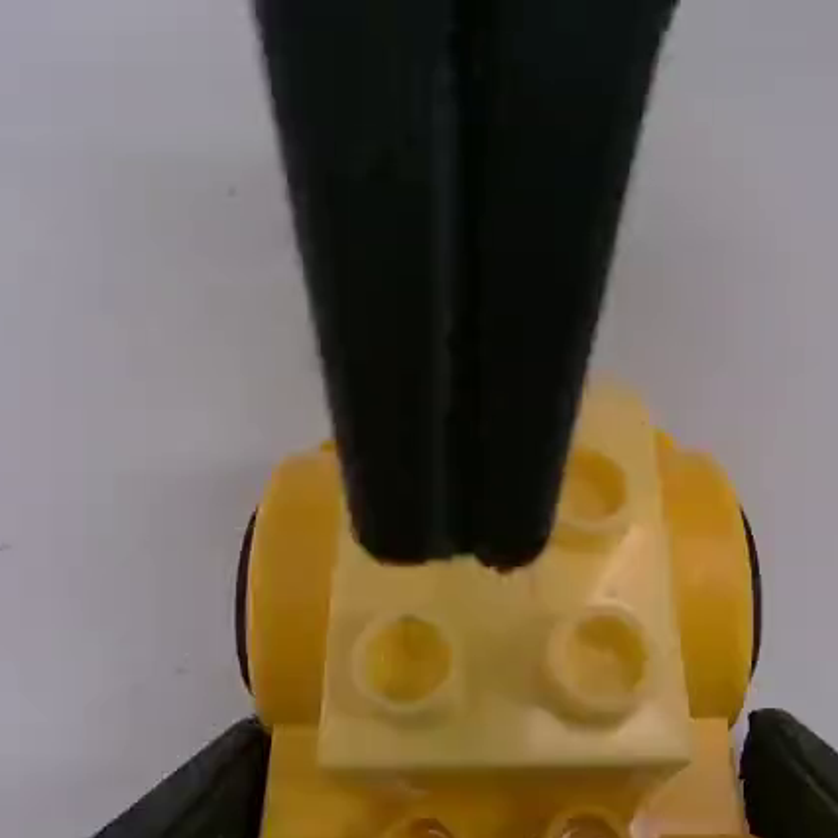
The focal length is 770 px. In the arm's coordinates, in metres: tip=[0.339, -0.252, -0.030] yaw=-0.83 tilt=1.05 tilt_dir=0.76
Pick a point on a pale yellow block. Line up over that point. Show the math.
Pale yellow block: at (502, 689)
Where the gripper would land: (512, 758)
Gap right in the image ≈ -0.001 m
Gap up in the image ≈ -0.002 m
Image right, in the arm's axes = (cos(yaw), sin(yaw)) = (cos(-0.83), sin(-0.83)) = (0.675, -0.738)
Image up, in the arm's axes = (-sin(yaw), cos(yaw)) = (0.738, 0.675)
Move = gap right × image right + gap up × image up = -0.001 × (0.675, -0.738) + (-0.002) × (0.738, 0.675) = (-0.002, -0.001) m
Target = tip + move = (0.339, -0.252) + (-0.002, -0.001) = (0.337, -0.253) m
Length of the move = √((-0.002)² + (-0.001)²) = 0.002 m
Lined up before moving (within 0.02 m)? 0.002 < 0.02, so yes
